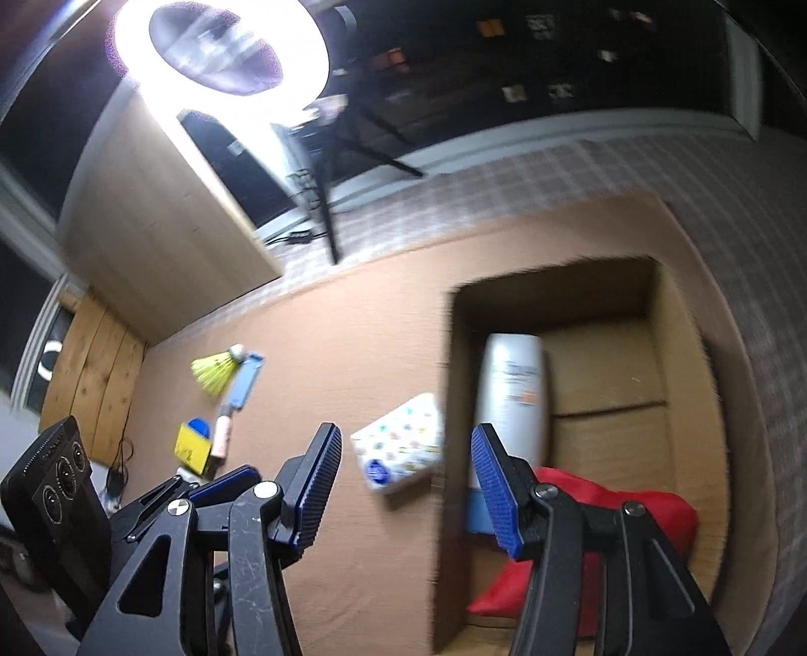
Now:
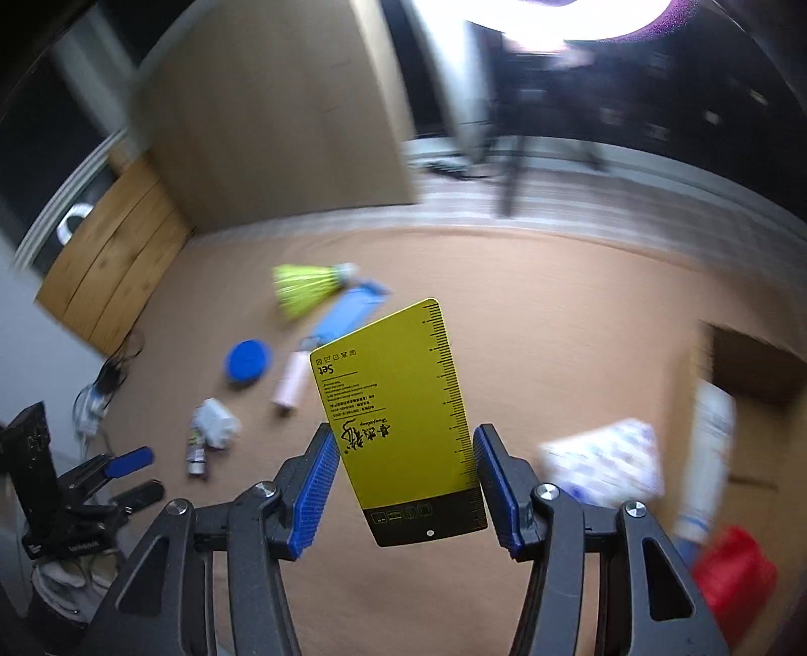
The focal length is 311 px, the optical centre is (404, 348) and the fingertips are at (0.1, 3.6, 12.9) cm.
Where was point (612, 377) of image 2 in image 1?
[414, 363]
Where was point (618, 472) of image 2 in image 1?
[404, 440]
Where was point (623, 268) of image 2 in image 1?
[423, 264]
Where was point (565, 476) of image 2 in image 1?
[367, 455]
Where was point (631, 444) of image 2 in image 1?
[411, 415]
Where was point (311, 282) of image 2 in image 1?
[216, 366]
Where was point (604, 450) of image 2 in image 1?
[389, 426]
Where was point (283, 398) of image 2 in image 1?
[216, 451]
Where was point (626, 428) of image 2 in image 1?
[411, 403]
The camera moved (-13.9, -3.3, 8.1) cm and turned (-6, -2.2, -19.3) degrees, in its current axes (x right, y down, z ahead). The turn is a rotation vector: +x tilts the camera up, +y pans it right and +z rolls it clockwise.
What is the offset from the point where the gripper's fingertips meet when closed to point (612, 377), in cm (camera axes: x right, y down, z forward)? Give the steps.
Match in image 1: (414, 363)
Lens distortion: too large to triangulate
Depth ≈ 19.7 cm
Right of the camera ≈ 15.8 cm
Down from the camera ≈ 2.2 cm
From the fingertips = (right, down, depth) - fingertips = (15.8, 2.2, 19.7) - (0.1, 3.6, 12.9) = (15.7, -1.4, 6.8) cm
Between the fingers? no
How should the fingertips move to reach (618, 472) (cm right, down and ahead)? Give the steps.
Match in image 1: (404, 440)
Lens distortion: too large to triangulate
Depth ≈ 14.2 cm
Right of the camera ≈ 12.8 cm
Down from the camera ≈ 7.4 cm
From the fingertips = (right, down, depth) - fingertips = (12.8, 7.4, 14.2) - (0.1, 3.6, 12.9) = (12.7, 3.8, 1.3) cm
Between the fingers? no
